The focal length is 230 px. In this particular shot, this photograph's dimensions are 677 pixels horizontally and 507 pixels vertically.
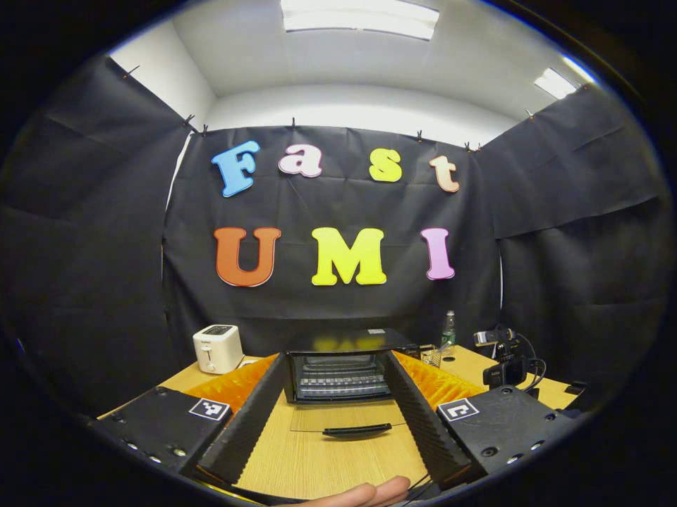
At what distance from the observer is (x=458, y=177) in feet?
3.55

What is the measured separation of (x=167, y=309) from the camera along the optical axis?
752 millimetres

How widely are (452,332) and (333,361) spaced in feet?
1.47

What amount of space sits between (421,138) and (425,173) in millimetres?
312

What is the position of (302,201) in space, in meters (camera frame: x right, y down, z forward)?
(-0.164, -0.267, 0.988)

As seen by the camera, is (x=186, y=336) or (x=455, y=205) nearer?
(x=186, y=336)

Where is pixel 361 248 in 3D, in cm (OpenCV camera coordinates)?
(10.0, -2.3, 97.5)

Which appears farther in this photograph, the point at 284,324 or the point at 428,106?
the point at 428,106

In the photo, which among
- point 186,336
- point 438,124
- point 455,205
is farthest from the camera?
point 438,124

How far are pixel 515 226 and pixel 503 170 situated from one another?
15.42 inches

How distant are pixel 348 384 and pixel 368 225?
0.74 m

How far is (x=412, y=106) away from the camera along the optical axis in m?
1.22

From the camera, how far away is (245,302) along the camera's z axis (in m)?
0.85

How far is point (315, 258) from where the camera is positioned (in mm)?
936

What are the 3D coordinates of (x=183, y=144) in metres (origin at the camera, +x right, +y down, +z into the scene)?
(-0.811, -0.656, 0.840)

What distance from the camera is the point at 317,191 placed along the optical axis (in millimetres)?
1013

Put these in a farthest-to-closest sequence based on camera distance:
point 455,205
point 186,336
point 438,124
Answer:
point 438,124 → point 455,205 → point 186,336

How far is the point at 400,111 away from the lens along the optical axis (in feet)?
3.93

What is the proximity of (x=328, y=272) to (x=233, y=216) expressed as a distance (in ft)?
1.71

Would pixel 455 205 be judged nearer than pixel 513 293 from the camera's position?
No

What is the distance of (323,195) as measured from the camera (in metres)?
1.01

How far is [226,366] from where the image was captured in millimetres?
537

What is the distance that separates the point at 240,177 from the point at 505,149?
1527 mm
